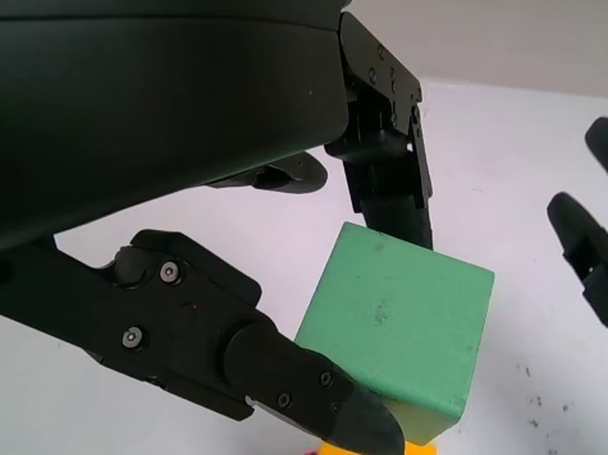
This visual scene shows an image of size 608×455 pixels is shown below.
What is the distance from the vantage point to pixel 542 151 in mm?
579

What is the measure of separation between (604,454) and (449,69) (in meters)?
0.49

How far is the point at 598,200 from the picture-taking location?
52.4 cm

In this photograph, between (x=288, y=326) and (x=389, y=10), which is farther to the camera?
(x=389, y=10)

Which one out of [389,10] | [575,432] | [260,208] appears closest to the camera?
[575,432]

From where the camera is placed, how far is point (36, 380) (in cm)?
32.9

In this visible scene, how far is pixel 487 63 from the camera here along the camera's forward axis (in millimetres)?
659

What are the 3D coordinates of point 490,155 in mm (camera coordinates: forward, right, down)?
(563, 209, -81)

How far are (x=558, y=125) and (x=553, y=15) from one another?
134mm

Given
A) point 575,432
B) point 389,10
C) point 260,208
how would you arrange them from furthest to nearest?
point 389,10
point 260,208
point 575,432

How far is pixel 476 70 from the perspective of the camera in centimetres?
66.5

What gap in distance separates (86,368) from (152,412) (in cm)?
5.8

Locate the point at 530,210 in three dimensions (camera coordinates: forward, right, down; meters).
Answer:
(0.501, 0.227, -0.017)

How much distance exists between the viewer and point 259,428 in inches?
12.60

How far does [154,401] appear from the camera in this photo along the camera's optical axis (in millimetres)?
326

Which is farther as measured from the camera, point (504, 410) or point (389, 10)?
point (389, 10)

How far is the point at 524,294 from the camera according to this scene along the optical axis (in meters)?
0.42

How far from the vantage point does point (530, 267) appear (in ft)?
1.46

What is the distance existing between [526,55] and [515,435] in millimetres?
507

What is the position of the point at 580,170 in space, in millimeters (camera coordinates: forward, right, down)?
(559, 309, -64)

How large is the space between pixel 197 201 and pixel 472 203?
0.27m

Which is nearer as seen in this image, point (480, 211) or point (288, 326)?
point (288, 326)

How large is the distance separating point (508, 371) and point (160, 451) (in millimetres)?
250
